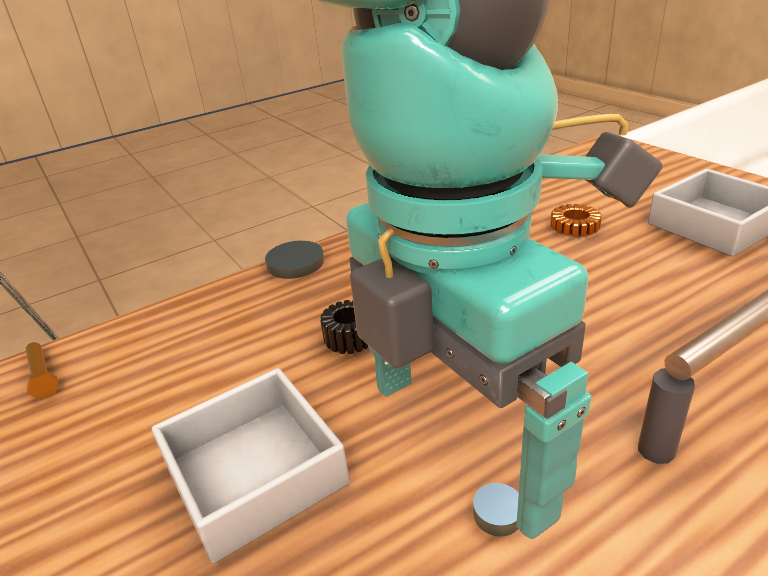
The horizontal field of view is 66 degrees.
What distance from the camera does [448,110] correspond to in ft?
0.609

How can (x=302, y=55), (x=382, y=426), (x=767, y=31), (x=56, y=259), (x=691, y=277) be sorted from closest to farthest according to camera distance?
(x=382, y=426)
(x=691, y=277)
(x=56, y=259)
(x=767, y=31)
(x=302, y=55)

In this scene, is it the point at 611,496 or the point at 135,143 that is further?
the point at 135,143

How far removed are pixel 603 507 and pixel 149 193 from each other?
2.876 meters

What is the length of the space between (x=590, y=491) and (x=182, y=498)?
9.37 inches

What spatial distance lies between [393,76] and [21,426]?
1.309 feet

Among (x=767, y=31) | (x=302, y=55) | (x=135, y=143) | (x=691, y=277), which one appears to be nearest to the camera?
(x=691, y=277)

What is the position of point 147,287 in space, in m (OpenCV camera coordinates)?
(-0.850, -0.002, 2.128)

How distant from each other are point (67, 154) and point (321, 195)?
1777 millimetres

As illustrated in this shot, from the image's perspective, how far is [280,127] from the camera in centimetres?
355.2

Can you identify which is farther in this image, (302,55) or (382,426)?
(302,55)

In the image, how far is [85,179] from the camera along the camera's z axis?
308.4cm

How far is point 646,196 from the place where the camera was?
2.157 ft

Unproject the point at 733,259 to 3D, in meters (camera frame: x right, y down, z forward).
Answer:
(0.318, -0.026, 0.539)

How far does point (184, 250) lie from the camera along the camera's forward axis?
92.17 inches

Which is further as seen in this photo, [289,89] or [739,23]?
[289,89]

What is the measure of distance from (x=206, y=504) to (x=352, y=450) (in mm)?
95

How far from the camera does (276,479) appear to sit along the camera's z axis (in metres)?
0.329

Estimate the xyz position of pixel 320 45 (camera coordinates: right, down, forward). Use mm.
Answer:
(-450, -1718, 4193)

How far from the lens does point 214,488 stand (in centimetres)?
36.5

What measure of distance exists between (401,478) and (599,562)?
4.69 inches

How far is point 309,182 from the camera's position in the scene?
281.4 cm

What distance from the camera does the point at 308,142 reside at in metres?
3.289
